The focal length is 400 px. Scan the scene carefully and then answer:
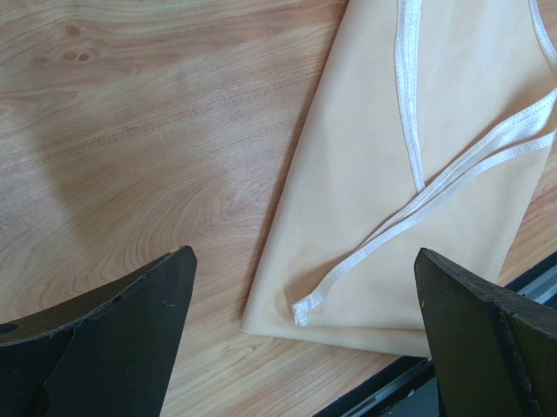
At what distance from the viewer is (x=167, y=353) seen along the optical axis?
0.123 metres

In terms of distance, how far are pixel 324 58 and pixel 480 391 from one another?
7.82 inches

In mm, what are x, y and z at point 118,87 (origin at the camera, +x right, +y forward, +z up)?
(-76, 196, 58)

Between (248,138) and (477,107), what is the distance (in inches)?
7.38

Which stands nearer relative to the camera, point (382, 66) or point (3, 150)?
point (3, 150)

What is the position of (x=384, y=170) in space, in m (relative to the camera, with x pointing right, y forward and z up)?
(0.074, 0.272, 0.026)

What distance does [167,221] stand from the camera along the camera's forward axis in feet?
0.718

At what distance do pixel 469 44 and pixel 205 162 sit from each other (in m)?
0.210

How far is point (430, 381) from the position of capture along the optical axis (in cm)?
33.9

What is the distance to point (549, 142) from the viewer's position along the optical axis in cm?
33.6

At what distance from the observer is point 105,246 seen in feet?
0.685

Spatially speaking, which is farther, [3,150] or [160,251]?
[160,251]

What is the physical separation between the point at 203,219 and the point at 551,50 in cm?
32.2

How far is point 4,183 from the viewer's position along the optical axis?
18.6cm

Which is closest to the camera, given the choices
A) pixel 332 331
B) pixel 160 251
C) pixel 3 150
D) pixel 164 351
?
pixel 164 351

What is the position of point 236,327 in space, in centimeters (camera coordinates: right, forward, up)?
(-2.6, 25.0, -7.4)

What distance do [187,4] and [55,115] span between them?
83 mm

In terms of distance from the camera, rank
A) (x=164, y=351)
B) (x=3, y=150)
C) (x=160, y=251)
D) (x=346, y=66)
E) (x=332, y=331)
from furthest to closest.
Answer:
(x=332, y=331), (x=346, y=66), (x=160, y=251), (x=3, y=150), (x=164, y=351)

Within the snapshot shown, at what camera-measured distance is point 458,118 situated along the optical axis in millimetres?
290

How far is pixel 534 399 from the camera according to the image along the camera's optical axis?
6.8 centimetres

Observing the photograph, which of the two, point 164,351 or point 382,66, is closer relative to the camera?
point 164,351

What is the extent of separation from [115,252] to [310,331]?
138 millimetres

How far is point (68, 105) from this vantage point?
0.189m
